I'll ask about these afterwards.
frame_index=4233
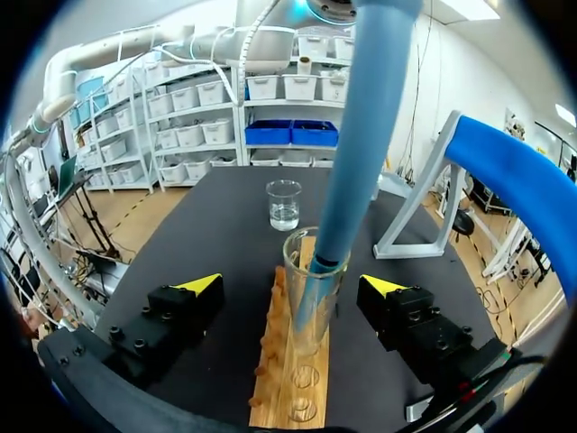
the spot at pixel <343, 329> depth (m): 0.21
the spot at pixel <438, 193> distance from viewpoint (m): 2.12
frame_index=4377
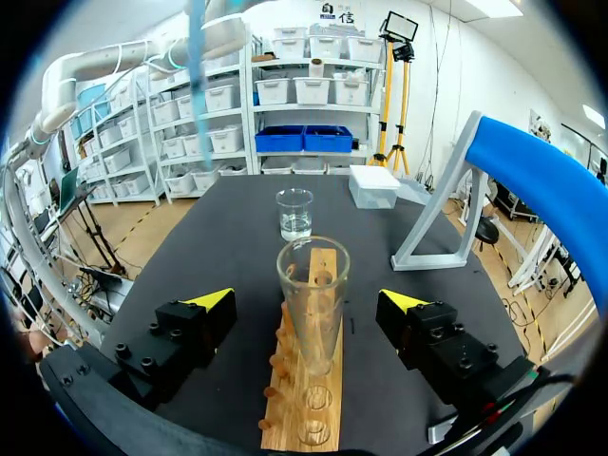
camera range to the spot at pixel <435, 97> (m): 1.69
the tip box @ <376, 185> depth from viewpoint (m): 0.43
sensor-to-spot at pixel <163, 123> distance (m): 1.53
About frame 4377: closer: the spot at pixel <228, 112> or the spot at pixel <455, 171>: spot at pixel <455, 171>
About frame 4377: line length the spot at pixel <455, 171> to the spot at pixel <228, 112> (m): 1.82
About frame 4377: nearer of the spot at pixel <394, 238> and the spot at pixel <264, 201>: spot at pixel <394, 238>
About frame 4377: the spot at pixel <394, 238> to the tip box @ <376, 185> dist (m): 0.13
